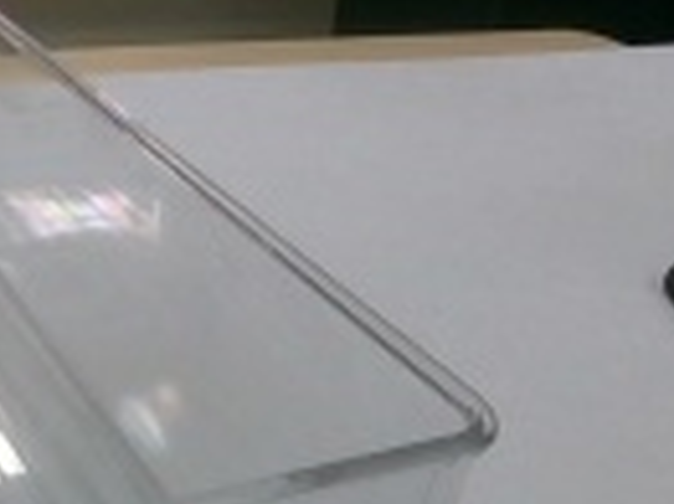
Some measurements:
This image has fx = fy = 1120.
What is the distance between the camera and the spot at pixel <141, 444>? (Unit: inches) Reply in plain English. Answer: Relative to the camera, the spot at pixel <141, 444> sits at a depth of 10.2 inches.
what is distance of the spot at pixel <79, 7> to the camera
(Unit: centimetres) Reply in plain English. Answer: From the viewpoint of this photo, the spot at pixel <79, 7> is 175.9 centimetres away.
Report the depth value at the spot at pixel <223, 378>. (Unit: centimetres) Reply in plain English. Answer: The spot at pixel <223, 378> is at a depth of 22.3 centimetres.
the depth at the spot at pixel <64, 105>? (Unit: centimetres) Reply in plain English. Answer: The spot at pixel <64, 105> sits 26.3 centimetres from the camera.
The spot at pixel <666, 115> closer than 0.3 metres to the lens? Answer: no
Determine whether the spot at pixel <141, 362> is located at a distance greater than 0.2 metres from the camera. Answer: yes
